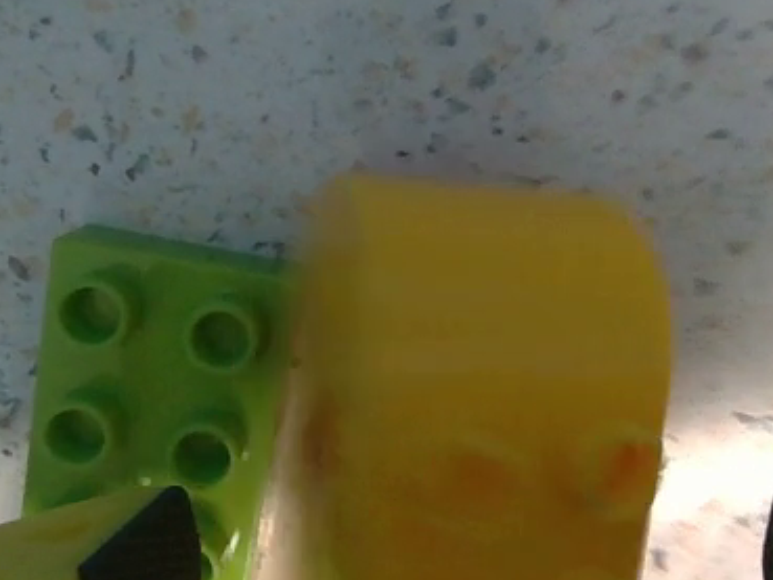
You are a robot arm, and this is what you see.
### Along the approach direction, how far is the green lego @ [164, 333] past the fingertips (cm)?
1.9 centimetres ahead.

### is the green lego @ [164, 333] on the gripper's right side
no

